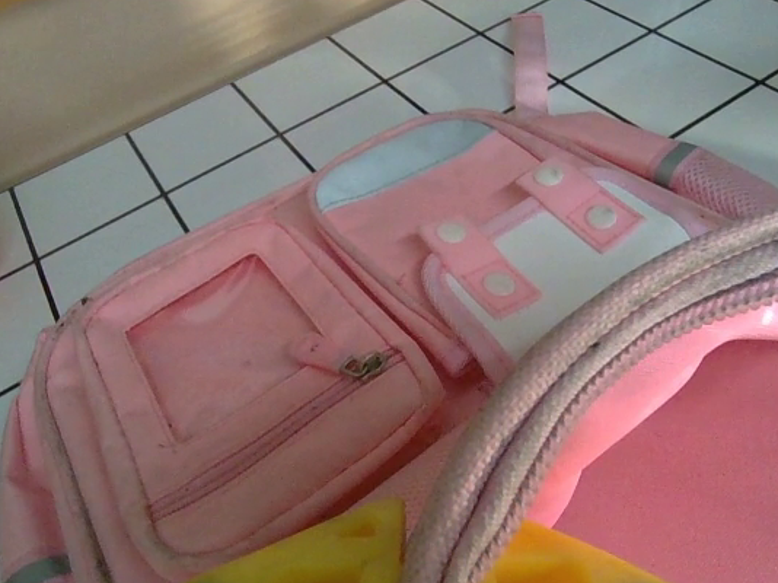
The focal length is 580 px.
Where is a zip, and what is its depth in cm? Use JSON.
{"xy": [357, 370], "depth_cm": 22.7}
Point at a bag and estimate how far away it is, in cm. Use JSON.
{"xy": [286, 368], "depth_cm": 23.9}
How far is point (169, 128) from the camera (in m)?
0.479
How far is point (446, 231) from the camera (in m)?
0.254
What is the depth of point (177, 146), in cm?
46.3
